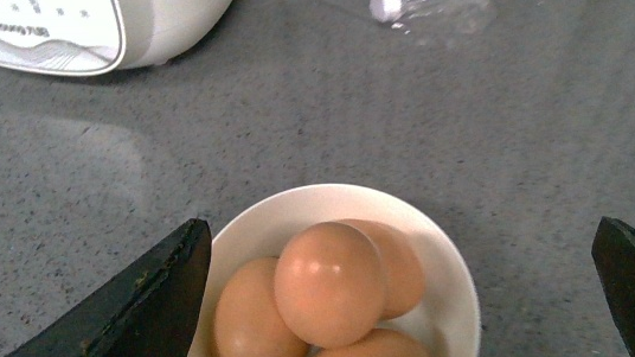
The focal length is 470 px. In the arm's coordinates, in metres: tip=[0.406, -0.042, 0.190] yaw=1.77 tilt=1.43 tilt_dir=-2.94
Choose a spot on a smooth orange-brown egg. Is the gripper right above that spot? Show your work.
Smooth orange-brown egg: at (328, 284)
Spot straight below the gripper: below the image
Offset right in the image ≈ -0.016 m
Offset up in the image ≈ 0.028 m
Image right, in the arm's axes = (cos(yaw), sin(yaw)) = (cos(1.77), sin(1.77)) = (-0.198, 0.980)
Image up, in the arm's axes = (-sin(yaw), cos(yaw)) = (-0.980, -0.198)
Move = offset right × image right + offset up × image up = -0.016 × (-0.198, 0.980) + 0.028 × (-0.980, -0.198) = (-0.024, -0.021) m
New position = tip + move = (0.406, -0.042) + (-0.024, -0.021) = (0.382, -0.063) m
Distance to move = √((-0.024)² + (-0.021)²) = 0.032 m
Lined up (within 0.02 m)? 0.032 ≥ 0.02, so no
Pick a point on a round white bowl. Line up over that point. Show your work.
Round white bowl: at (461, 299)
Spot straight below the gripper: below the image
Offset right in the image ≈ 0.037 m
Offset up in the image ≈ 0.043 m
Image right, in the arm's axes = (cos(yaw), sin(yaw)) = (cos(1.77), sin(1.77)) = (-0.198, 0.980)
Image up, in the arm's axes = (-sin(yaw), cos(yaw)) = (-0.980, -0.198)
Move = offset right × image right + offset up × image up = 0.037 × (-0.198, 0.980) + 0.043 × (-0.980, -0.198) = (-0.049, 0.028) m
New position = tip + move = (0.406, -0.042) + (-0.049, 0.028) = (0.357, -0.014) m
Distance to move = √((-0.049)² + 0.028²) = 0.056 m
Lined up before the move (within 0.02 m)? 0.056 ≥ 0.02, so no
